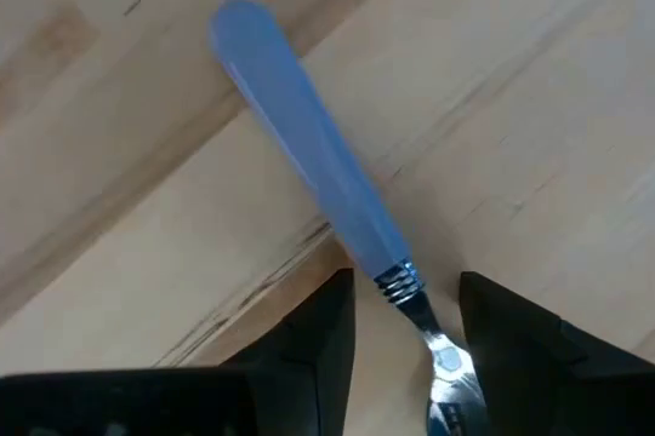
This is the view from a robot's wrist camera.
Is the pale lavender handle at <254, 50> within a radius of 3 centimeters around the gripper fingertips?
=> No.
